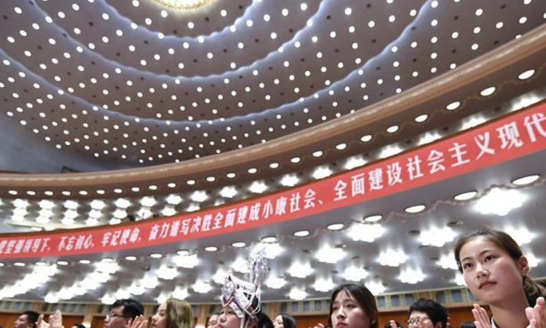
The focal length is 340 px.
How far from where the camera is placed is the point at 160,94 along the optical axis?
1324 cm

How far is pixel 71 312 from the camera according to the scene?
14321 millimetres

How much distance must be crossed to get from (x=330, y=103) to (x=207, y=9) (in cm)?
557

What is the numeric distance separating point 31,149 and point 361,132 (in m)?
15.3

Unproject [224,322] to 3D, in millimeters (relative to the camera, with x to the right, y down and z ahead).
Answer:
(-283, 913, 1974)

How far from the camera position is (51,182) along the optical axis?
40.5 ft

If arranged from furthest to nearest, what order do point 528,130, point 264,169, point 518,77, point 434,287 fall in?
point 264,169
point 434,287
point 518,77
point 528,130

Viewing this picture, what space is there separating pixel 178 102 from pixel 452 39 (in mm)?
9919

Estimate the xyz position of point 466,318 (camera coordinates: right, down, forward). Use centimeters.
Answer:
(536, 429, 983)

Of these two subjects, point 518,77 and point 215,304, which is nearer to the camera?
point 518,77

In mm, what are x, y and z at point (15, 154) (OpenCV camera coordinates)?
(-12116, -474, 15259)

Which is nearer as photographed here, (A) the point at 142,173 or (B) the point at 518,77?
(B) the point at 518,77

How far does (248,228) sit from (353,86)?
303 inches

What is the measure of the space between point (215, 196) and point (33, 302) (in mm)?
9664

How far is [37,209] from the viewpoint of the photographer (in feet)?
46.5

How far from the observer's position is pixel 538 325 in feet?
3.39

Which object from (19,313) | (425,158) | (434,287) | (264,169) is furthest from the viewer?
(19,313)

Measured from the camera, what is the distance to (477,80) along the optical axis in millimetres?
8300

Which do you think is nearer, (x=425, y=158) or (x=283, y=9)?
(x=425, y=158)

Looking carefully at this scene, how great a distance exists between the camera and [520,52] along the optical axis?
7.71m

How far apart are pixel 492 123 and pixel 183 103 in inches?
443

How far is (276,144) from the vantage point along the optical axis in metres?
11.0

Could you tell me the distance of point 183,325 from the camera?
272 centimetres
